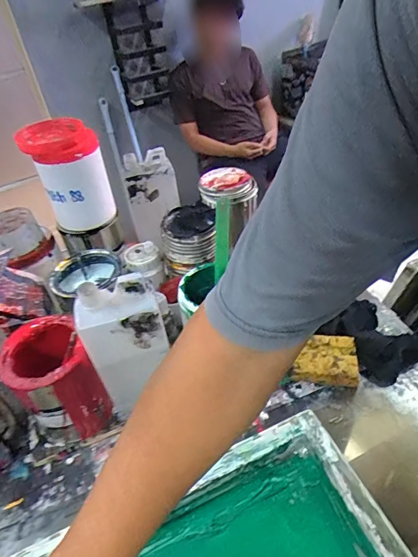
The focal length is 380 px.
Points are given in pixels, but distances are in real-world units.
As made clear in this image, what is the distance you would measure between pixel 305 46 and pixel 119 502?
2329 millimetres

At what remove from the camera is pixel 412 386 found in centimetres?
55.5

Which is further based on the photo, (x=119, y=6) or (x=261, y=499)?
(x=119, y=6)

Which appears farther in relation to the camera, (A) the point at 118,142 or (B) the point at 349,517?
(A) the point at 118,142

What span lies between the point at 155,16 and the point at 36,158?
1.470 meters

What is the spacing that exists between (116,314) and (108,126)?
1590mm

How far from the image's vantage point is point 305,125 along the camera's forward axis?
0.231 metres

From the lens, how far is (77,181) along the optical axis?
0.590m

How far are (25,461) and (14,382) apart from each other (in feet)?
0.519

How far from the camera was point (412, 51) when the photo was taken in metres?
0.174

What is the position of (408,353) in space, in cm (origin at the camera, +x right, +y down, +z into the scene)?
(29.4, 11.1, 56.0)

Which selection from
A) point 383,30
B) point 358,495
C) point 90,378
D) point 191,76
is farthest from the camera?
point 191,76

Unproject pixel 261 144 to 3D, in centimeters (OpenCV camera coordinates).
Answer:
(23.8, -60.5, 171.2)

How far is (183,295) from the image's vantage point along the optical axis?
0.514m

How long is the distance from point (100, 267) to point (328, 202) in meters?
0.470

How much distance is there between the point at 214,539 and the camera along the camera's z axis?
43.0 centimetres

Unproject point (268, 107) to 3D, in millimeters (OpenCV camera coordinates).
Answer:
(299, -856, 1896)

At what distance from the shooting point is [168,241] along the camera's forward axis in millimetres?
657

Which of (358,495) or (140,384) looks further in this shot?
(140,384)

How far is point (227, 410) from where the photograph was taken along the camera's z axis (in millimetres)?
288

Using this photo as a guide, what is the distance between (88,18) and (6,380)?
1543 mm

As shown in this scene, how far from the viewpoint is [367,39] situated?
0.599 ft

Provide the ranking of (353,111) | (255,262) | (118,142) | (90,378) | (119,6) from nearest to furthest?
(353,111)
(255,262)
(90,378)
(119,6)
(118,142)
